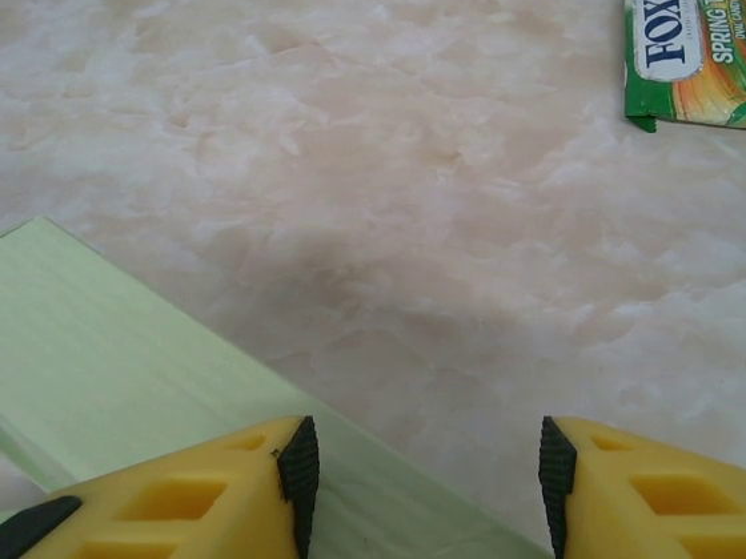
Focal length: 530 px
A stop to keep the green candy packet seen at [726, 52] from being shoved away by the gripper should go on which side of the green candy packet seen at [726, 52], right or left, in the camera's view? -> right
Would tapping the green candy packet seen at [726, 52] from the right move it closer to the middle of the image? -> yes
